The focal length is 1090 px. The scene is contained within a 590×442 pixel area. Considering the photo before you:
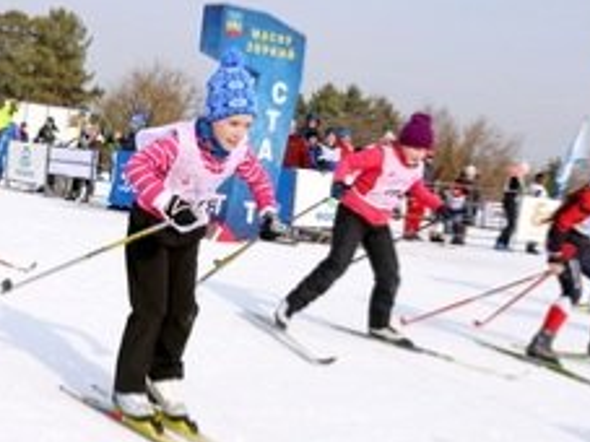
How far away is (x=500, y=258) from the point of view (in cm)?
1959

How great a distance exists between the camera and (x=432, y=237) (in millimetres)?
22274

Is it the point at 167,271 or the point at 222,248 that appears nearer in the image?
the point at 167,271

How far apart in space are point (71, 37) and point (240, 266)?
53.0 meters

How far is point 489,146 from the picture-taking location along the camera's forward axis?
47.1 metres

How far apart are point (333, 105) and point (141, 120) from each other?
196 feet

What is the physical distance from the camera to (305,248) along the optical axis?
56.4 feet

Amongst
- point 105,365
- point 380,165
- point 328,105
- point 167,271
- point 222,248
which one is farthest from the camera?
point 328,105

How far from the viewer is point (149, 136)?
5.53m

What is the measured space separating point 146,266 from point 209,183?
0.54 meters

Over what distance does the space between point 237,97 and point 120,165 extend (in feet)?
48.1

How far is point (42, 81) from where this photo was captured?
2433 inches

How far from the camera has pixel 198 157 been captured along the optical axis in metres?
5.55

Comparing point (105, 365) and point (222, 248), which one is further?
point (222, 248)

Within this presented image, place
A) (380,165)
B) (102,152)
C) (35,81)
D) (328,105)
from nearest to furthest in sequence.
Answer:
(380,165) < (102,152) < (35,81) < (328,105)

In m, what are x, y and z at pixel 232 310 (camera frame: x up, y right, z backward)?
(-0.81, -0.57, -9.89)

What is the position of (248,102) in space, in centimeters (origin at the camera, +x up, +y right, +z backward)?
(61, -24, -562)

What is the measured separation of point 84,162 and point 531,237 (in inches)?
361

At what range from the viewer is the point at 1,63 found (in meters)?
62.8

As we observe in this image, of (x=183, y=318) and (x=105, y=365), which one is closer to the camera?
(x=183, y=318)

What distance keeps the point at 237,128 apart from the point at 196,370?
2388mm

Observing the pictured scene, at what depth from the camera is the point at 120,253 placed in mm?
12433

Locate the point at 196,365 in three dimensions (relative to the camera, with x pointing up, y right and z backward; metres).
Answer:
(-1.00, -0.69, -7.54)
